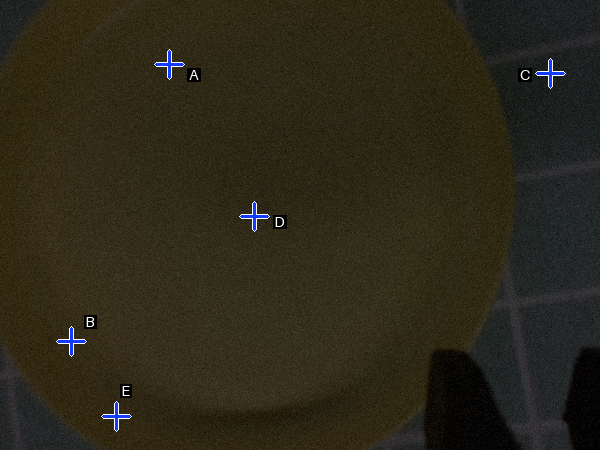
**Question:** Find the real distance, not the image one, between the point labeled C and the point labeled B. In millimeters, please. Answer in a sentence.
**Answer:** distance from the point labeled C to the point labeled B is roughly 198 millimeters

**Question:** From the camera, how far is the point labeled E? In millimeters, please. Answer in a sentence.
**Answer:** The estimated depth of the point labeled E from the camera is 217 millimeters.

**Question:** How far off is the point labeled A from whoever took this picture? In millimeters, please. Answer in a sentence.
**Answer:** The estimated depth of the point labeled A from the camera is 212 millimeters.

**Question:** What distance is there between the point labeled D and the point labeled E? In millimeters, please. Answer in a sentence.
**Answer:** In the real scene, the point labeled D and the point labeled E are separated by 93 millimeters, point to point.

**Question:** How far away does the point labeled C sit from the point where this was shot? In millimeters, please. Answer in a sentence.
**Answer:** Along the camera's viewing axis, the point labeled C is 184 millimeters out.

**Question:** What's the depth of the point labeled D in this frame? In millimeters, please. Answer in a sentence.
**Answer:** The distance between the lens and the point labeled D is 208 millimeters.

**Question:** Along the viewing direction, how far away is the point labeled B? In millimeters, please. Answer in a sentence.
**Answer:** The point labeled B lies at roughly 223 millimeters from the camera.

